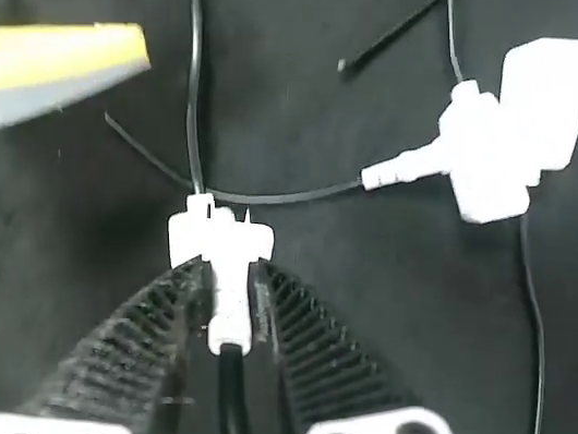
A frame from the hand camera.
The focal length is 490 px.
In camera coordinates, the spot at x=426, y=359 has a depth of 236 millimetres.
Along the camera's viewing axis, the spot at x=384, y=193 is 229 millimetres out.
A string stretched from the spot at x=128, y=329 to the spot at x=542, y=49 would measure 185 millimetres.
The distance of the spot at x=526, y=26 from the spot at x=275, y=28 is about 110 millimetres.
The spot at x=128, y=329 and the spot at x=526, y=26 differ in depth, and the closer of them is the spot at x=128, y=329.
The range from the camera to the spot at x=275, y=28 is 222 millimetres.
